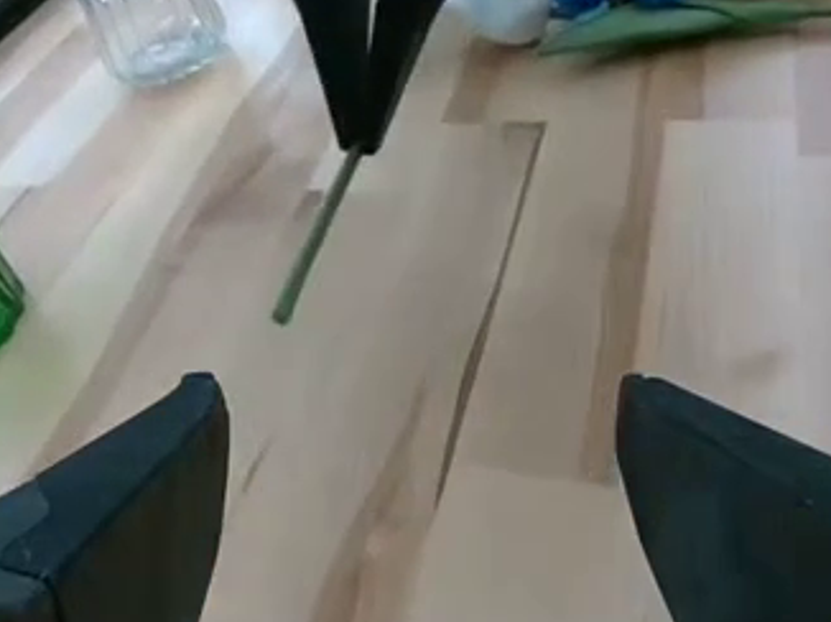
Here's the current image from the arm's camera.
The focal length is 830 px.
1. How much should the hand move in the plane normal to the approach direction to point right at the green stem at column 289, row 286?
left: 3.3 centimeters, down: 5.1 centimeters
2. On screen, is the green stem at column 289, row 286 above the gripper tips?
yes
